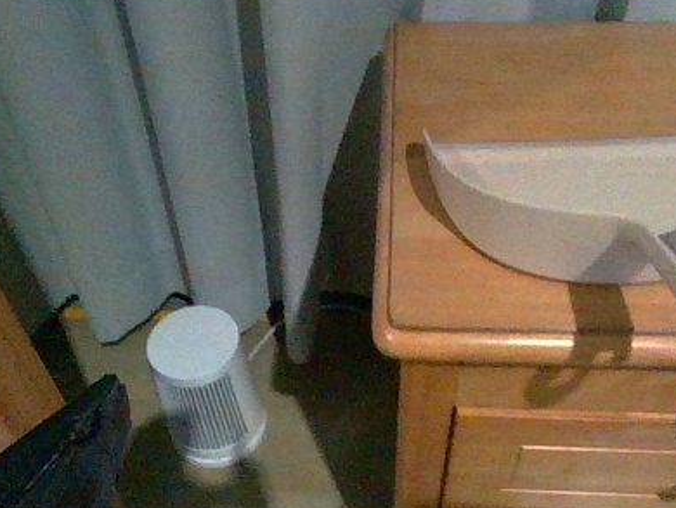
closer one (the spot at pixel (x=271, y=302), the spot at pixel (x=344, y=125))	The spot at pixel (x=344, y=125)
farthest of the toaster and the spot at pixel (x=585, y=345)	Not in this picture
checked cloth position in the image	Not in the image
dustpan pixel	(x=585, y=193)
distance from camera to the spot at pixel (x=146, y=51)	0.710 m
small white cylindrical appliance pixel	(x=203, y=384)
